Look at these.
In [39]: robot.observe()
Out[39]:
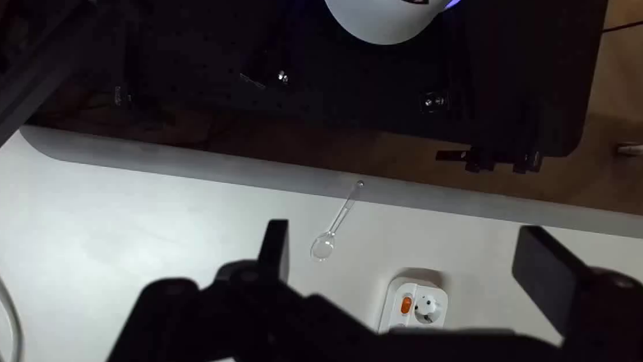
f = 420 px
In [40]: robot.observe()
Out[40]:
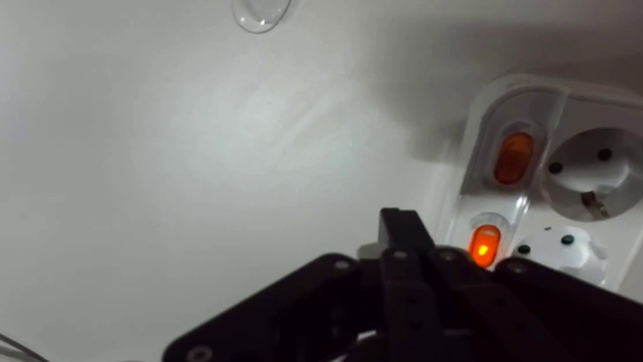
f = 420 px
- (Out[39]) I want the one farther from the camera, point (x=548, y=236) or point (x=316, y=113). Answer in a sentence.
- Point (x=316, y=113) sits farther back.
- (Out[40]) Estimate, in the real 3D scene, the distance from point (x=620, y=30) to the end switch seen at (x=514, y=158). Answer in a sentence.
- It comes to 0.07 meters.
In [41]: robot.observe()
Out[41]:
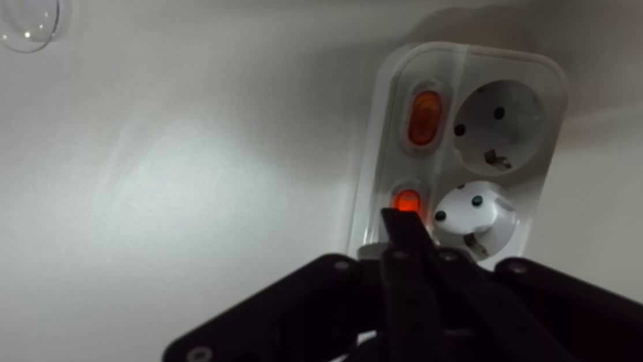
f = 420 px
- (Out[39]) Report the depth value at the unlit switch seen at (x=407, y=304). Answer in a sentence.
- The camera is 0.59 meters from the unlit switch seen at (x=407, y=304).
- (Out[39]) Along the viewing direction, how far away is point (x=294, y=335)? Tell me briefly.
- 0.09 meters.
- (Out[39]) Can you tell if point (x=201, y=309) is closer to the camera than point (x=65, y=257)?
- yep
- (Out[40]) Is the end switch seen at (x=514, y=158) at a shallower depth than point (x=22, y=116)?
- yep
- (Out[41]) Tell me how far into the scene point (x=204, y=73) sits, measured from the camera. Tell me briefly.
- Estimated at 0.20 meters.
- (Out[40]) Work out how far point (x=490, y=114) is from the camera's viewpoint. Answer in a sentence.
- Point (x=490, y=114) sits about 0.18 meters away.
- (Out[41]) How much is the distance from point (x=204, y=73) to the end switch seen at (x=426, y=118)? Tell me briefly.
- About 0.10 meters apart.
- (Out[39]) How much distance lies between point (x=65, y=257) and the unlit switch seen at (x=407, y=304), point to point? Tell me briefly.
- About 0.44 meters.
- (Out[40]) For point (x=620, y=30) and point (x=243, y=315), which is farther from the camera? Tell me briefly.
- Farther: point (x=620, y=30)
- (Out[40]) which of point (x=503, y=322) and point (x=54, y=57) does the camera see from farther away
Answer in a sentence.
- Point (x=54, y=57) sits farther back.
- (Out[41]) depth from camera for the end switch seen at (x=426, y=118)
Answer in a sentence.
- It's 0.17 meters away.
